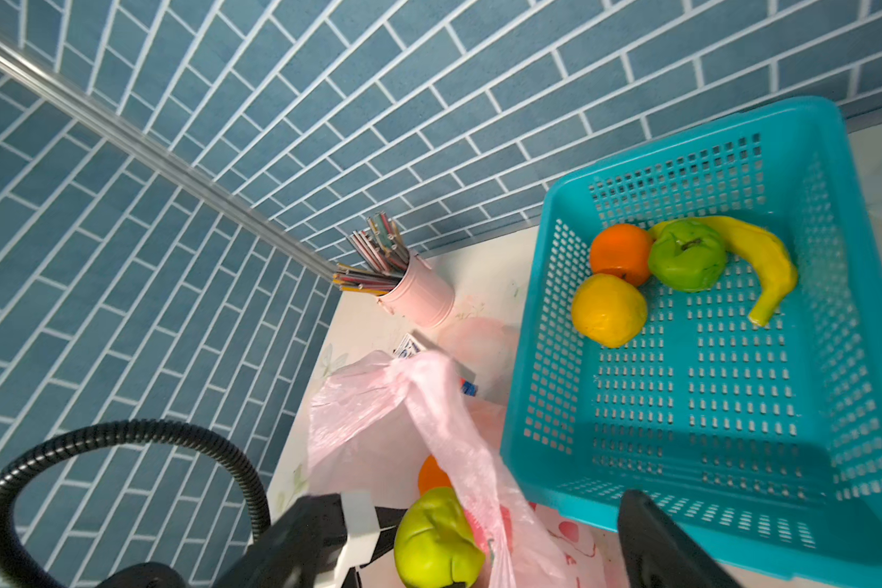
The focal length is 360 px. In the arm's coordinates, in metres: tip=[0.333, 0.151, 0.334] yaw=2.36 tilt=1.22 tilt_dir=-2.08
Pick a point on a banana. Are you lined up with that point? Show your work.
Banana: at (774, 258)
Going straight down, the gripper lands at: (687, 576)
Offset right in the picture ≈ 0.163 m
Offset up in the picture ≈ 0.226 m
Picture right, in the arm's axes = (cos(yaw), sin(yaw)) = (cos(2.36), sin(2.36)) = (-0.710, 0.704)
Picture up, in the arm's axes = (-sin(yaw), cos(yaw)) = (-0.704, -0.710)
Move = offset right × picture right + offset up × picture up = 0.163 × (-0.710, 0.704) + 0.226 × (-0.704, -0.710) = (-0.275, -0.046) m
Target = tip + move = (0.333, 0.151) + (-0.275, -0.046) = (0.058, 0.105) m
Length of the move = √((-0.275)² + (-0.046)²) = 0.279 m
Lined up (within 0.02 m)? 0.279 ≥ 0.02, so no
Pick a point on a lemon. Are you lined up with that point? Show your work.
Lemon: at (607, 310)
Going straight down, the gripper lands at: (687, 576)
Offset right in the picture ≈ 0.013 m, after correcting for the viewing angle (in raw pixels, the point is left of the landing spot)
Offset up in the picture ≈ 0.210 m
Picture right, in the arm's axes = (cos(yaw), sin(yaw)) = (cos(2.36), sin(2.36)) = (-0.710, 0.704)
Picture up, in the arm's axes = (-sin(yaw), cos(yaw)) = (-0.704, -0.710)
Move = offset right × picture right + offset up × picture up = 0.013 × (-0.710, 0.704) + 0.210 × (-0.704, -0.710) = (-0.157, -0.140) m
Target = tip + move = (0.333, 0.151) + (-0.157, -0.140) = (0.176, 0.011) m
Length of the move = √((-0.157)² + (-0.140)²) = 0.210 m
Lined up (within 0.02 m)? 0.210 ≥ 0.02, so no
